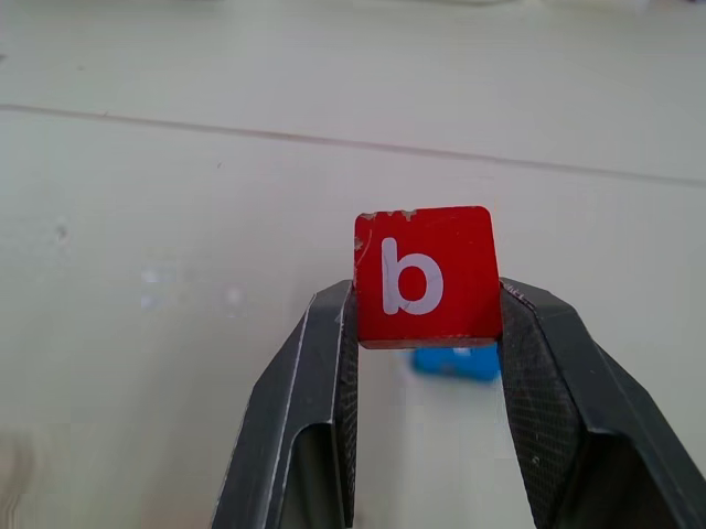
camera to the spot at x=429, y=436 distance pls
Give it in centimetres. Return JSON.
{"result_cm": 12}
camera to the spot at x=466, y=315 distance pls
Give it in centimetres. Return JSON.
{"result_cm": 9}
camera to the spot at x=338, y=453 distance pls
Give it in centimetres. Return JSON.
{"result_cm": 6}
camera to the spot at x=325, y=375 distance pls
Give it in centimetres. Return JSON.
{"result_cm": 7}
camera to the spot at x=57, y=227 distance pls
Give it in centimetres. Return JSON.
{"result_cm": 18}
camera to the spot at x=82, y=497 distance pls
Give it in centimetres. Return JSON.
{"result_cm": 12}
